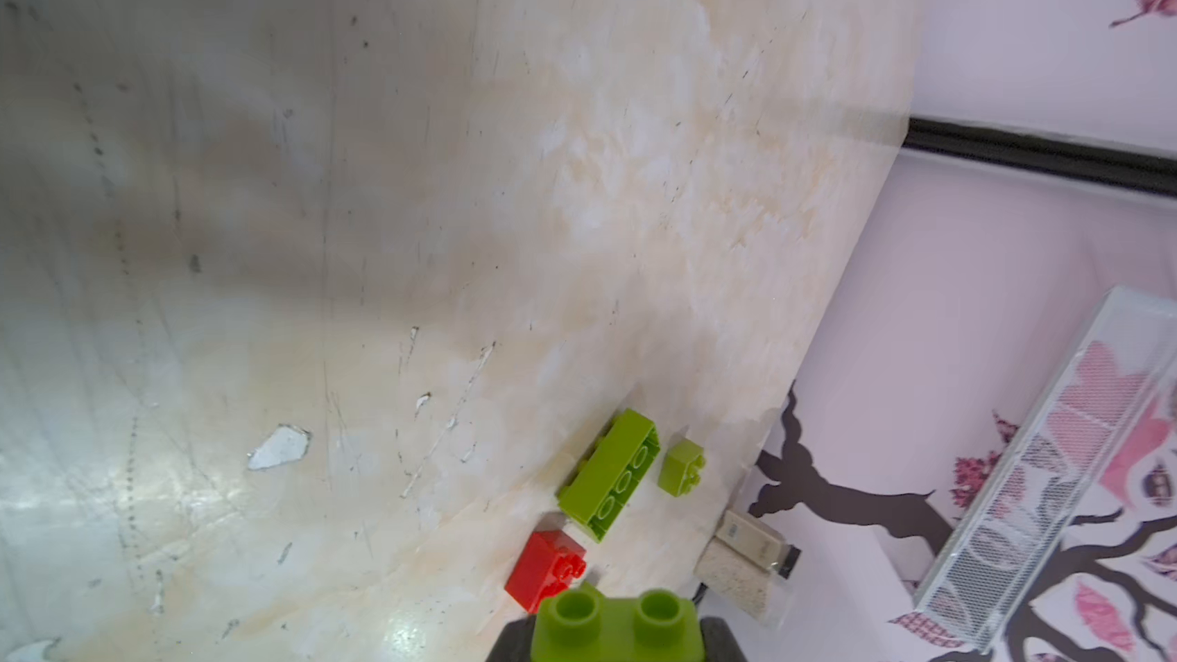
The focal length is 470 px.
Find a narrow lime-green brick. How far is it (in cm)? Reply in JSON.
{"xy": [591, 499], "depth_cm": 23.8}
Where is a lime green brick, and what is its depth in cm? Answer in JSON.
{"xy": [680, 476], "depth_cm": 35.6}
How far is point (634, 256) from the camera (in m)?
0.215
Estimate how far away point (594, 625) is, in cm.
8.5
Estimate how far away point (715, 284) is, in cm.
30.4
